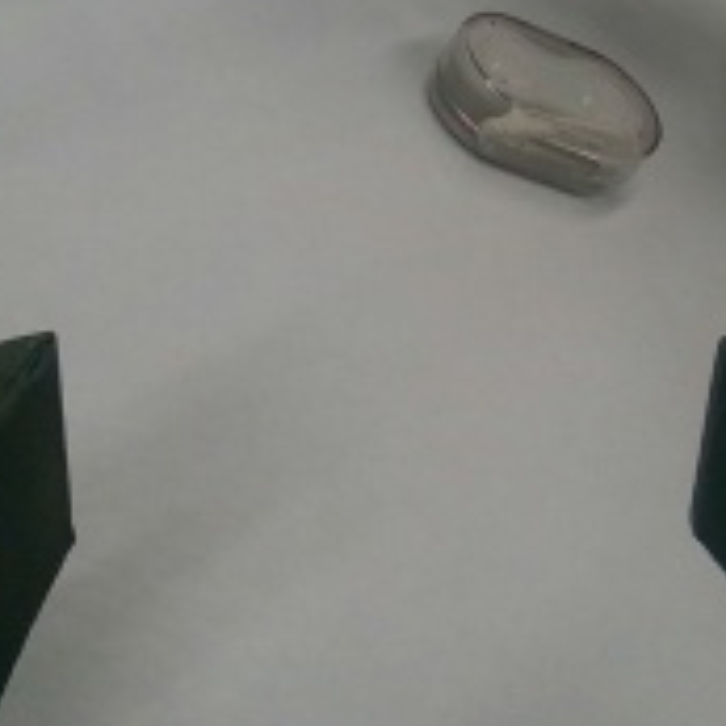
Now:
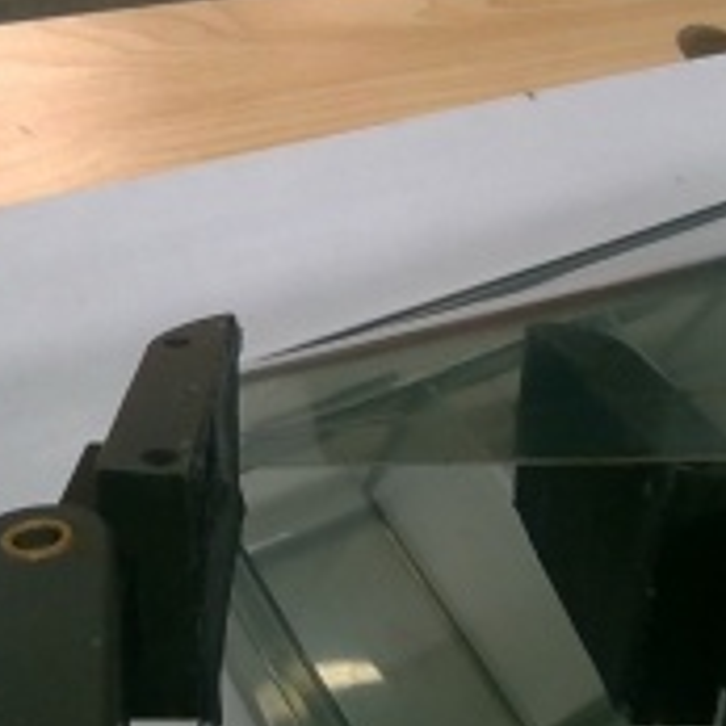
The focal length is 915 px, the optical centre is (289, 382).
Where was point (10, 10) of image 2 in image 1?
out of view
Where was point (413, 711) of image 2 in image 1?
out of view
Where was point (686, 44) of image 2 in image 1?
out of view
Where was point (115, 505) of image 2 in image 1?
on the gripper
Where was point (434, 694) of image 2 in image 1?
out of view
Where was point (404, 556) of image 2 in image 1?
out of view
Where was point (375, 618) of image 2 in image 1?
out of view
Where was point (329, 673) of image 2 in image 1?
out of view
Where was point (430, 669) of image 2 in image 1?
out of view
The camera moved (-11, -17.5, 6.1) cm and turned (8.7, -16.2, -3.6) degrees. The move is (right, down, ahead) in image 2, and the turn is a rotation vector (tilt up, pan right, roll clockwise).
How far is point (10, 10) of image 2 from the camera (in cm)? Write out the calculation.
Same point in image 1: out of view, so can't triangulate
Estimated depth ≈ 138.3 cm
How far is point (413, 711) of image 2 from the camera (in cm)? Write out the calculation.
Same point in image 1: out of view, so can't triangulate
Estimated depth ≈ 17.3 cm
